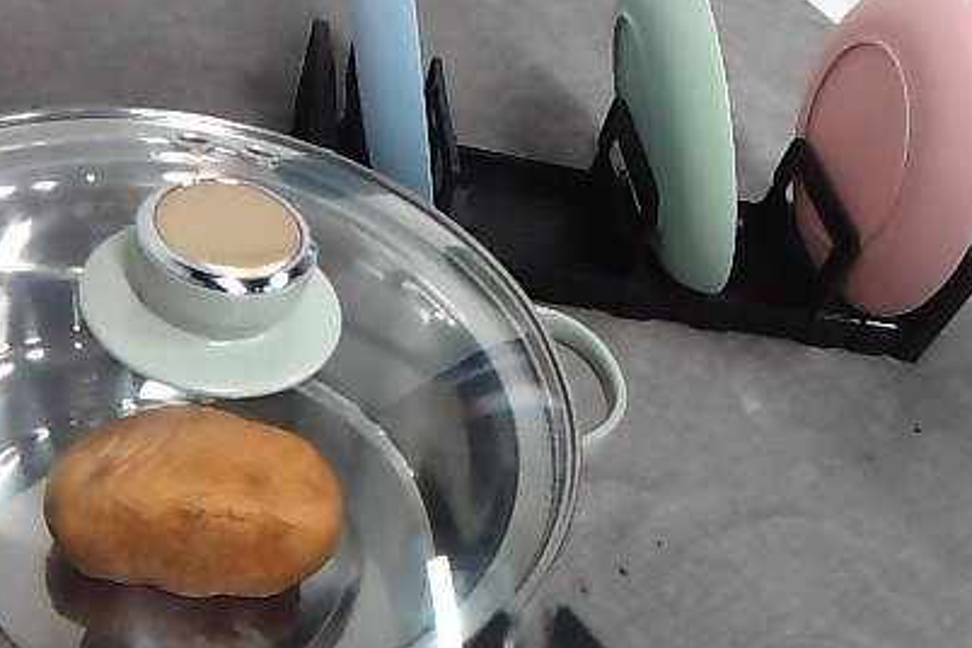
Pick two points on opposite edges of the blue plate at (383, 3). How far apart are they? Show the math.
Real size ~ 3.0 cm
Opposite edges: (348, 23), (416, 15)
Size in pixels = sqrt((416 - 348)**2 + (23 - 15)**2) = 68 px
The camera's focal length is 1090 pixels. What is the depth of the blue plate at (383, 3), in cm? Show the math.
Depth = focal length * real size / size in pixels = 1090 * 3.0 / 68 = 48.1 cm
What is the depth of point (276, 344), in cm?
30.3
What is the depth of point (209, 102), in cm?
65.5
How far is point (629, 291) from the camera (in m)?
0.638
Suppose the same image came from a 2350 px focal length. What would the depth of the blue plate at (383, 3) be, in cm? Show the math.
Depth = focal length * real size / size in pixels = 2350 * 3.0 / 68 = 103.7 cm
